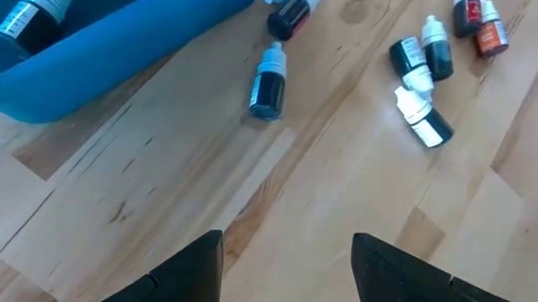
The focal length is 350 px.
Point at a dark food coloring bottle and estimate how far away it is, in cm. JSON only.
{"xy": [266, 105], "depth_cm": 19.8}
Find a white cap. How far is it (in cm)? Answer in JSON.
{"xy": [273, 64], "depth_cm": 20.4}
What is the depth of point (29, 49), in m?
0.17
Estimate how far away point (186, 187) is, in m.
0.19
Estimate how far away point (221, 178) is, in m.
0.20
